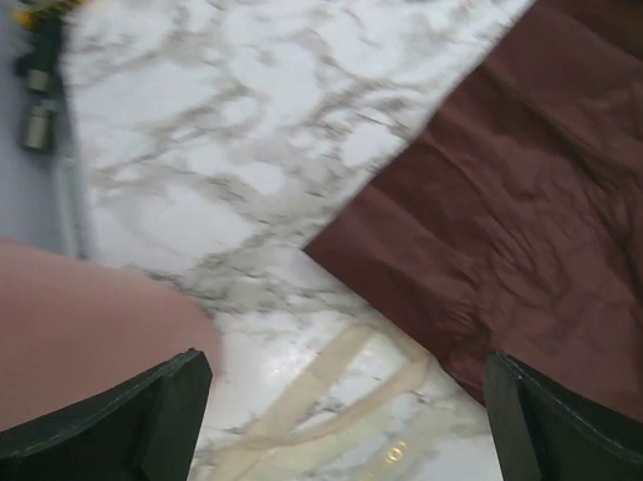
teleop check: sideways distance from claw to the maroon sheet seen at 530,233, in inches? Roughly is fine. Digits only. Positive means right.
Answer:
6
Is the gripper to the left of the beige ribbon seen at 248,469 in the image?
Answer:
nope
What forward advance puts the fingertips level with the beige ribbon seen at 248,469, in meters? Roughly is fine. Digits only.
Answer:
0.08
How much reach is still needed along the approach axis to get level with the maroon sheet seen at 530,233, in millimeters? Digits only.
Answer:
254
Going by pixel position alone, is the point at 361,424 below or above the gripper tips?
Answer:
below
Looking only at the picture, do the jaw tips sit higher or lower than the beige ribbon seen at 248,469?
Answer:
higher
